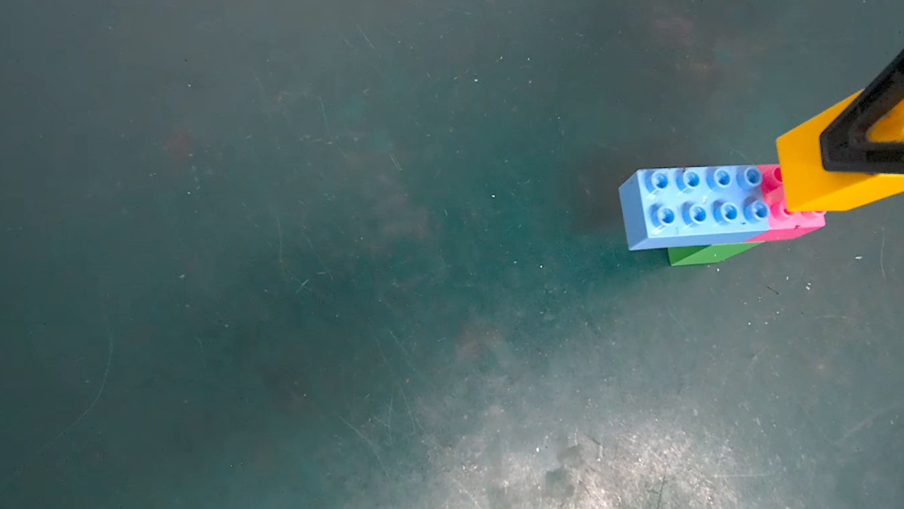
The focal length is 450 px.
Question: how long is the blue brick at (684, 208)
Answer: approx. 2.5 inches

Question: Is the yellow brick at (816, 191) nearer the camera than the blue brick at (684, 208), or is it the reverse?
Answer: the yellow brick

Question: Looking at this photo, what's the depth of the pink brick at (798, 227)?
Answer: approx. 8.3 inches

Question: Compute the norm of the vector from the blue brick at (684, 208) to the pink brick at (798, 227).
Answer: approx. 2.3 inches

